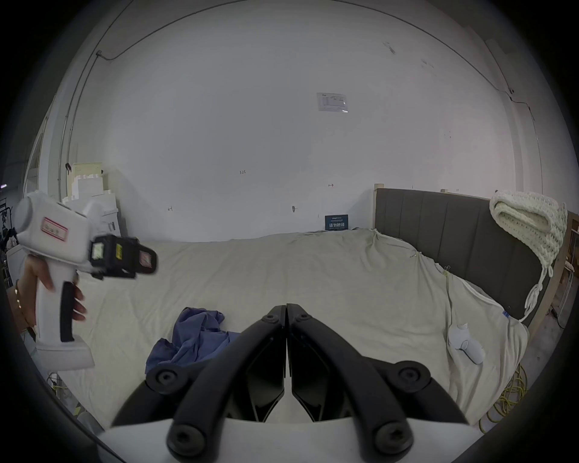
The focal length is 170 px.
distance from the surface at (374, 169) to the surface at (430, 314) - 43 inches.
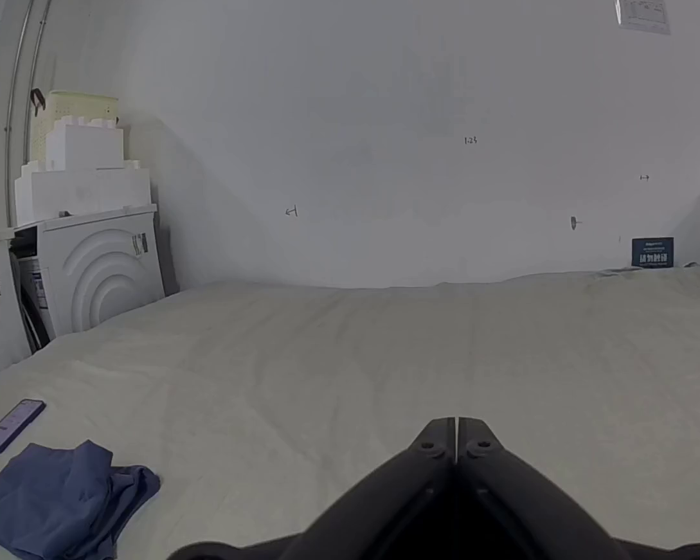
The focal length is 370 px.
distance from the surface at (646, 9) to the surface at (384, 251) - 53 inches.
